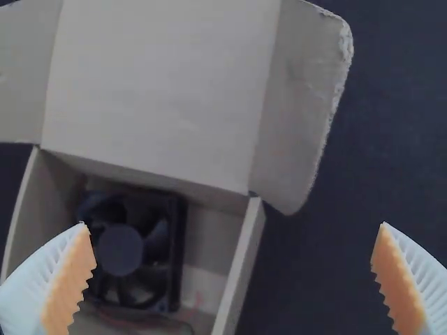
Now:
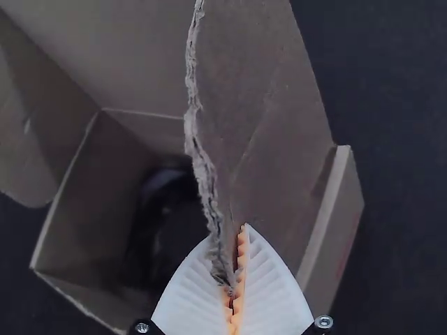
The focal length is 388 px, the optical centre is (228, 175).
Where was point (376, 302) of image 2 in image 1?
[276, 306]
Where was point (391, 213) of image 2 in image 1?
[287, 232]
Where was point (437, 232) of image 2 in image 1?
[329, 249]
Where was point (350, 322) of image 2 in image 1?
[256, 321]
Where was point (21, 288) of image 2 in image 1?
out of view
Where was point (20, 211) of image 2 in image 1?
out of view
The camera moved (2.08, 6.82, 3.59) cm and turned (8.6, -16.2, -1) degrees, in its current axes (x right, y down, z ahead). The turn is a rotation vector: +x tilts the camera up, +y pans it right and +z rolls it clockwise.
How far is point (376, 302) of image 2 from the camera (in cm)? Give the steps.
Same point in image 1: (276, 306)
Lens distortion: too large to triangulate
Estimated depth ≈ 22.1 cm
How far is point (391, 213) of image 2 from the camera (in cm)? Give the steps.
Same point in image 1: (287, 232)
Lens distortion: too large to triangulate
Estimated depth ≈ 24.3 cm
